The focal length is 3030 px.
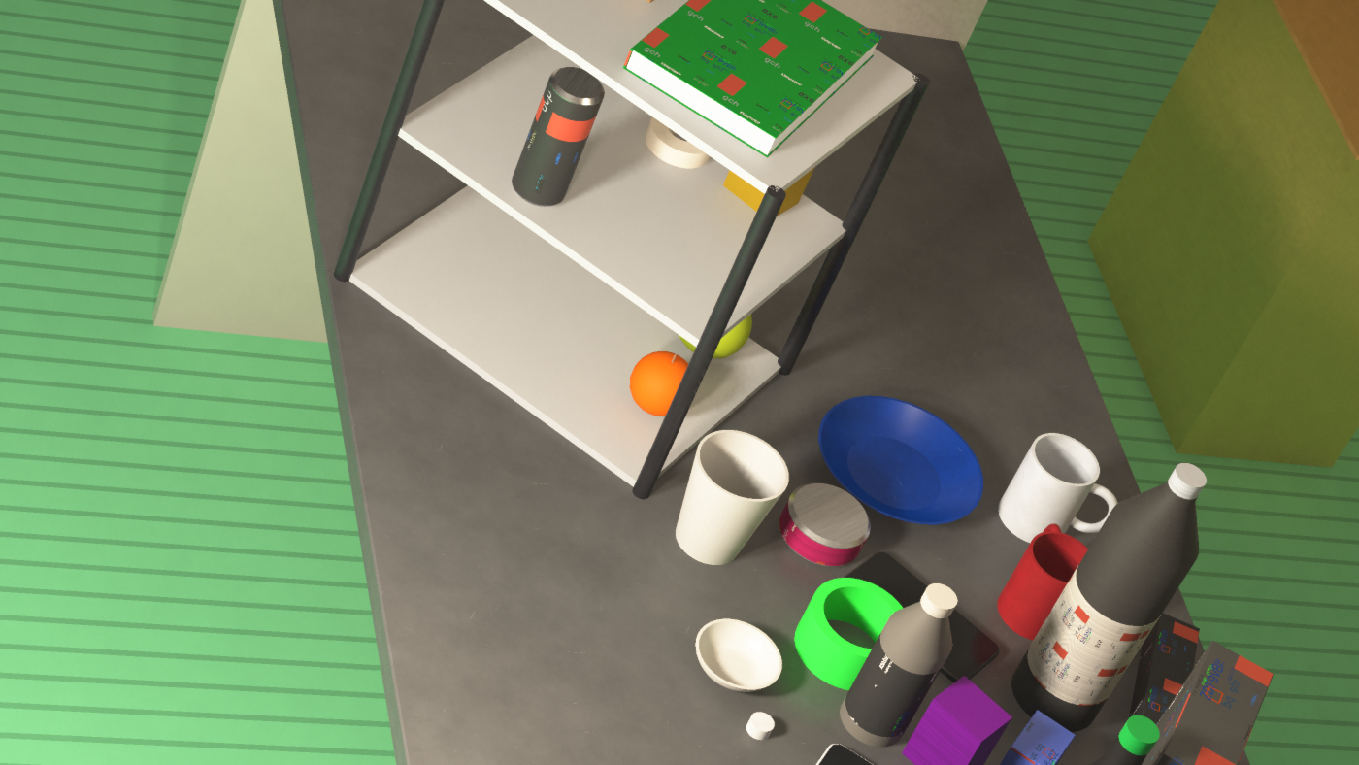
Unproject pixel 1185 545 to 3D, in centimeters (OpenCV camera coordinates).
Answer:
(45.5, 14.6, 272.0)

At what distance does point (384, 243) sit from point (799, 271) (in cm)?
43.2

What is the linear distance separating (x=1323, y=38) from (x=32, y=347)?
173.9cm

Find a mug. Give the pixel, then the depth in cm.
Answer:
[1039,581], 290.2 cm

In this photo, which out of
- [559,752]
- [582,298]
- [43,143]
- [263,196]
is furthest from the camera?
[43,143]

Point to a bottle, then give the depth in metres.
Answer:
(1111, 602), 2.755 metres

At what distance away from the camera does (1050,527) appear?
2.971 m

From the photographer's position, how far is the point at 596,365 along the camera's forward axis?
118.74 inches

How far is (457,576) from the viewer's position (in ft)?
9.056

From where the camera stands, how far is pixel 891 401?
310.0 cm

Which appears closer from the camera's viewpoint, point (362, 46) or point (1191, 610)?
point (362, 46)

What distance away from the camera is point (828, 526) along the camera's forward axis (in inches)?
114.79

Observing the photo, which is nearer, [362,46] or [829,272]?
[829,272]

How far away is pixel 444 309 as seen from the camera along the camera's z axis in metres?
3.003

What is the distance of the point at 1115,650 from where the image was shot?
2.792 metres

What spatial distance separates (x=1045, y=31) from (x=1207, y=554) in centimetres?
114.8

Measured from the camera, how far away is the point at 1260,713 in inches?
153.11

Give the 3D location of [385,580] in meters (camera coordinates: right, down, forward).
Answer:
(-0.265, 0.178, 2.728)

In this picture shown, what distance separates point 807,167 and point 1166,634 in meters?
0.617
